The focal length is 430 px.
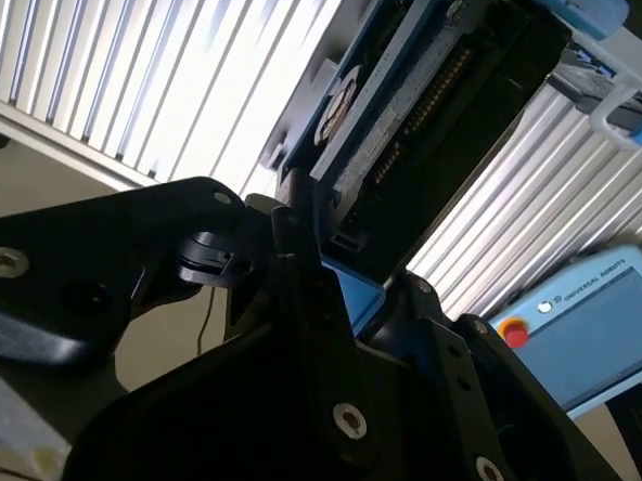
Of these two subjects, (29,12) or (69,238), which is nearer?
(69,238)

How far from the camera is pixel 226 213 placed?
0.342 ft

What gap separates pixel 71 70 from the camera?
44.5 centimetres

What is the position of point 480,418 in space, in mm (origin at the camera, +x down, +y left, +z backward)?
(33, -29, -79)

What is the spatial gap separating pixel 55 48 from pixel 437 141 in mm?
473

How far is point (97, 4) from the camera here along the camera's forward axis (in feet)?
1.358

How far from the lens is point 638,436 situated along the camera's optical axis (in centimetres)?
83.5

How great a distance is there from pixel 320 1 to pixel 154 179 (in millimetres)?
268

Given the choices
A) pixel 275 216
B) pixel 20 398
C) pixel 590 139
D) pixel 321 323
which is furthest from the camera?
pixel 590 139

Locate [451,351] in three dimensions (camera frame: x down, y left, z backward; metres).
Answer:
(0.024, -0.028, -0.093)

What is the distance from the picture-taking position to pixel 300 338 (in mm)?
76

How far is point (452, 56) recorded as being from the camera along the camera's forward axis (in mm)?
109

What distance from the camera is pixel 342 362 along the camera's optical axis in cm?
7.5

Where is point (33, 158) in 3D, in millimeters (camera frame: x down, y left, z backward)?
(-258, 908, -1339)

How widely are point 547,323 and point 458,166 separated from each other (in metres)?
0.513

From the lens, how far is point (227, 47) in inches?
16.86

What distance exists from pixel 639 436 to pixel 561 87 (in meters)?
0.773

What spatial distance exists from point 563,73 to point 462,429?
43.0 cm

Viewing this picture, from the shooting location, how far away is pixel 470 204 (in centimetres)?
50.2

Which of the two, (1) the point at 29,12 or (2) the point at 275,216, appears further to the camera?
(1) the point at 29,12

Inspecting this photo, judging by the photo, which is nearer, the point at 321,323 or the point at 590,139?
the point at 321,323

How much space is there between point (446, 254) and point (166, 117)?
366 millimetres

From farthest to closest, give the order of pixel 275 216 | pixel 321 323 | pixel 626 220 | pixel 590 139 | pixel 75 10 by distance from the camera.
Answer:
pixel 626 220 → pixel 590 139 → pixel 75 10 → pixel 275 216 → pixel 321 323
